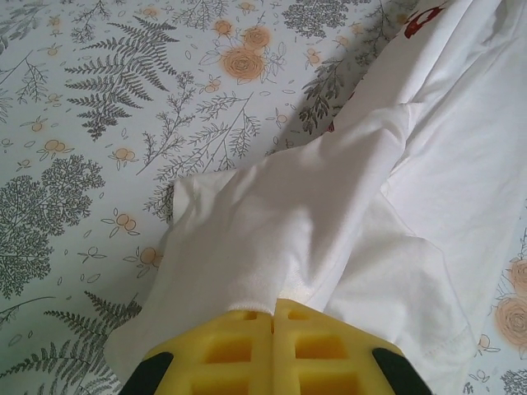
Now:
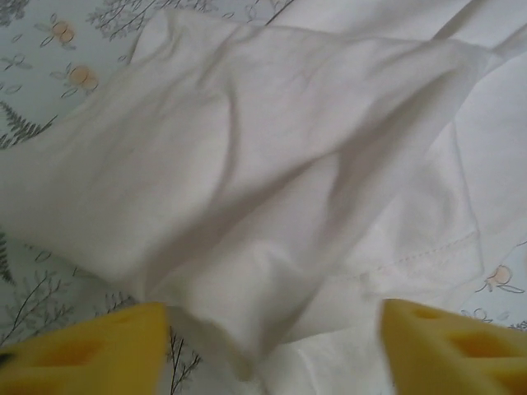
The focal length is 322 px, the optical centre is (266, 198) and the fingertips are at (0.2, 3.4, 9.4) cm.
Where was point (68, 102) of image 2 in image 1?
[145, 280]
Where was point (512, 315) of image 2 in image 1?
[499, 369]
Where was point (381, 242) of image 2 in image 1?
[410, 343]
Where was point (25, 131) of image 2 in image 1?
[112, 312]
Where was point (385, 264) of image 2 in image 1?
[418, 358]
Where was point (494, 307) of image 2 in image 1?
[487, 366]
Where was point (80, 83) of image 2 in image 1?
[150, 262]
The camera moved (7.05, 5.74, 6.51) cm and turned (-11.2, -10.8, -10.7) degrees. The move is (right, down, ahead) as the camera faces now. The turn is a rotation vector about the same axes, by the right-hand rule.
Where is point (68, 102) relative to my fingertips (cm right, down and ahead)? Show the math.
Same point in image 1: (145, 280)
Lens distortion: small
Corrected for the turn = (145, 280) rotated by (11.2, 10.8, 10.7) degrees = (206, 197)
Shift in x = 206 - 68 = 138 px
Pixels from centre = 206 - 266 = -60 px
Depth = (focal length * move right - pixels from centre * move ahead) / shift = (322 * 7.05 - (-60) * 6.51) / 138 = (2270.1 - (-390.6)) / 138 = 2660.7 / 138 = 19.3 cm
Right of the camera = (x - centre x) * depth / focal length = (68 - 266) * 19.3 / 322 = -11.9 cm
Down from the camera = (y - centre y) * depth / focal length = (102 - 198) * 19.3 / 322 = -5.8 cm
Offset = (right, down, depth) - fingertips = (-11.9, -5.8, 19.3) - (0.2, 3.4, 9.4) = (-12.1, -9.2, 9.9) cm
Between the fingers? no
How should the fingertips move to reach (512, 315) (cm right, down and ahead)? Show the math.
Same point in image 1: (499, 369)
Lens distortion: small
Corrected for the turn = (499, 369) rotated by (11.2, 10.8, 10.7) degrees = (541, 361)
Shift in y = 361 - 315 = 46 px
Pixels from centre = 361 - 198 = 163 px
Depth = (focal length * move down - pixels from centre * move ahead) / shift = (322 * 5.74 - 163 * 6.51) / 46 = (1848.28 - 1061.13) / 46 = 787.15 / 46 = 17.1 cm
Right of the camera ~ 13.2 cm
Down from the camera ~ 6.4 cm
Offset = (right, down, depth) - fingertips = (13.2, 6.4, 17.1) - (0.2, 3.4, 9.4) = (13.0, 3.0, 7.7) cm
Between the fingers? no
